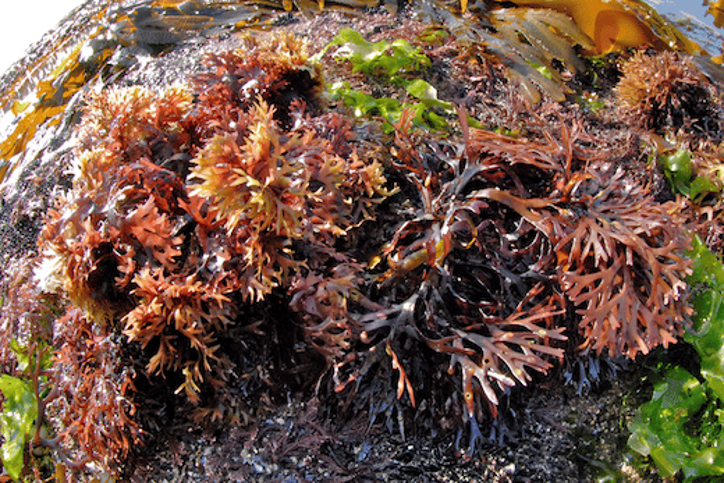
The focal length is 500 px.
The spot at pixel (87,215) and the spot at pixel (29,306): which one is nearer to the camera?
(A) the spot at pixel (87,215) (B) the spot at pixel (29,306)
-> (A) the spot at pixel (87,215)
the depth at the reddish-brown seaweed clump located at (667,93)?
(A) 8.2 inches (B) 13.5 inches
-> (B) 13.5 inches
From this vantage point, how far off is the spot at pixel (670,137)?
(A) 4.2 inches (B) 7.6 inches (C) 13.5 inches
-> (C) 13.5 inches
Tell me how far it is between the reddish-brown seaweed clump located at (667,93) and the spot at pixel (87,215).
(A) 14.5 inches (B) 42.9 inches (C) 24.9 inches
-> (A) 14.5 inches
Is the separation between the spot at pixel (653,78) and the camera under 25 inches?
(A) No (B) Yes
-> (B) Yes
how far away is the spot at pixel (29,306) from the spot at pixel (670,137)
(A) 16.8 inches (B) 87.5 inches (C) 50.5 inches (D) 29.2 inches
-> (A) 16.8 inches
